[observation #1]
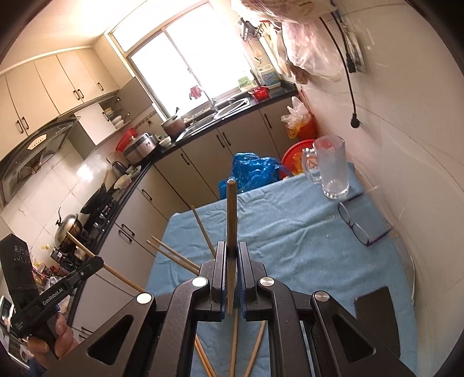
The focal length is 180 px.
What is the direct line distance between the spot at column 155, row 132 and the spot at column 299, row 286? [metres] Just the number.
2.096
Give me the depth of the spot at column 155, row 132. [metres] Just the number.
1.871
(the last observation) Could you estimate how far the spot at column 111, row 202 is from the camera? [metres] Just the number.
1.262
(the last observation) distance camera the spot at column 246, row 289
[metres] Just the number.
0.077
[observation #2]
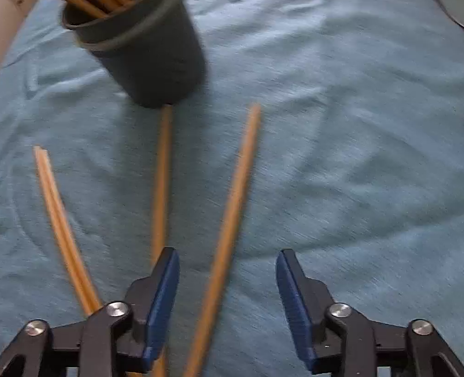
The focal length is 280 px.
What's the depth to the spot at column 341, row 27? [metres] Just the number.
0.206
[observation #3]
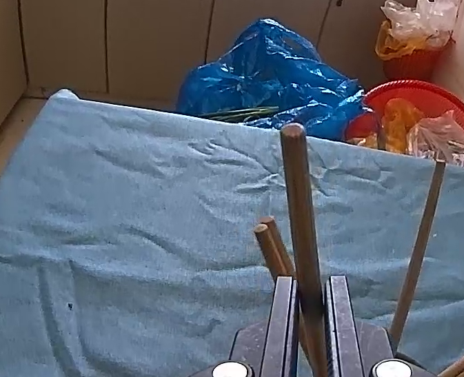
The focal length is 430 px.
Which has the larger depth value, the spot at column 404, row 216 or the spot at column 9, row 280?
spot at column 404, row 216
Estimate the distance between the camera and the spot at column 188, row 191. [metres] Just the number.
0.425
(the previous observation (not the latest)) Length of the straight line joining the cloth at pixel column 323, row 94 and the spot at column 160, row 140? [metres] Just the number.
0.123
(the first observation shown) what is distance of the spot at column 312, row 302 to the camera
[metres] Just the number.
0.062
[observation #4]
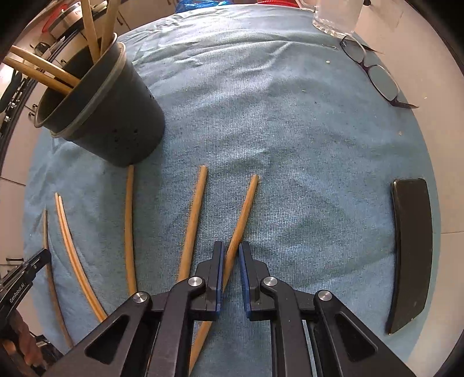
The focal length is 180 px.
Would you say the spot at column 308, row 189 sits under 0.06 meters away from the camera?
No.
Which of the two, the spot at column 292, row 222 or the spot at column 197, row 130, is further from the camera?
spot at column 197, row 130
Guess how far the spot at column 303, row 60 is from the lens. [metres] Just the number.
0.150
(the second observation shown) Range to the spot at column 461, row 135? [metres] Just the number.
0.160
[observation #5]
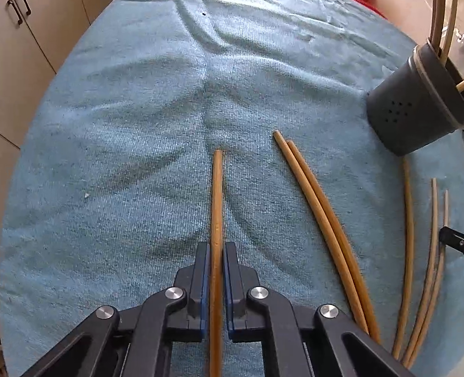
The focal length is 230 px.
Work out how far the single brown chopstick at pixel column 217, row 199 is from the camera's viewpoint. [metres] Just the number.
0.132
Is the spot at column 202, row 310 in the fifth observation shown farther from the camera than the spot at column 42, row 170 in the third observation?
No.
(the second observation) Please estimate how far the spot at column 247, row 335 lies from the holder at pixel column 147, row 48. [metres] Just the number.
0.183
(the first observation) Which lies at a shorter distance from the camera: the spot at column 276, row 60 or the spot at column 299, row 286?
spot at column 299, row 286
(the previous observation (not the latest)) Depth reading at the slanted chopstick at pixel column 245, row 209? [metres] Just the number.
0.128
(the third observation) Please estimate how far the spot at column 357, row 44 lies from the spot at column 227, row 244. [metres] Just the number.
1.141
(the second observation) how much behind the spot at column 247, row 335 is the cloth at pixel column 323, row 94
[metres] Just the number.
0.037
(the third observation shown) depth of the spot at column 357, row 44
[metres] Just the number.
1.310
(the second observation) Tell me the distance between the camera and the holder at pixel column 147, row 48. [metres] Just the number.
0.152
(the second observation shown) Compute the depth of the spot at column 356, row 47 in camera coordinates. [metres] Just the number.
0.198
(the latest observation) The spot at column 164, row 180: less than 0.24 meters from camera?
Yes.
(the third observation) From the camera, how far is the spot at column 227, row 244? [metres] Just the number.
0.387
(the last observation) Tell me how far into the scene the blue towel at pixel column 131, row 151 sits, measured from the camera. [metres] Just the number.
0.131
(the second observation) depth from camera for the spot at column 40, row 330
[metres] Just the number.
0.063
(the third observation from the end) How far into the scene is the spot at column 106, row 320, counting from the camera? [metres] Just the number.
0.321
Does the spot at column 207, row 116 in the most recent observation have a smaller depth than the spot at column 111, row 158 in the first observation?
Yes.
